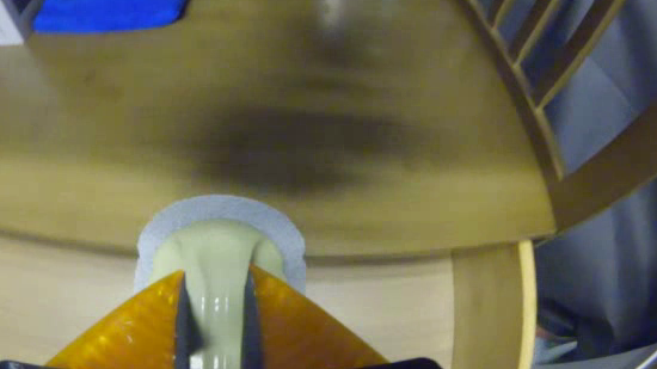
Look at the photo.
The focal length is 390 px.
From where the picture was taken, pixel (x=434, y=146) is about 26.0cm away.
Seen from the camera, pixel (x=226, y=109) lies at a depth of 24.5cm.
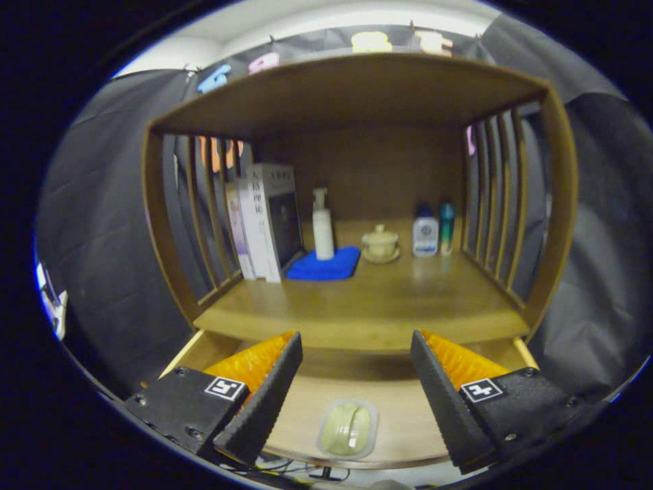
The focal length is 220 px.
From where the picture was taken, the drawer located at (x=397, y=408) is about 22.1cm away.
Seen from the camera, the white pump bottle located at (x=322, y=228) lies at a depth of 52.4cm.
